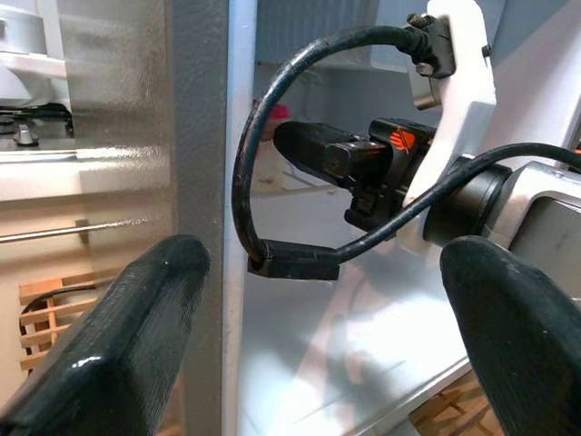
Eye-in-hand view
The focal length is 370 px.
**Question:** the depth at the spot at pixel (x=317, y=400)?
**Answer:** It's about 0.331 metres away.

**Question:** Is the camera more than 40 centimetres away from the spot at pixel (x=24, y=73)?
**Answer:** Yep

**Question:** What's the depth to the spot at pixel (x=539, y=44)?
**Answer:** 0.360 metres or so.

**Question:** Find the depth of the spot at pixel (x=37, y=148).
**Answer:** Around 0.525 metres.

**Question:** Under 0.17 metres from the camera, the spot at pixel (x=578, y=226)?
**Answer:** Yep

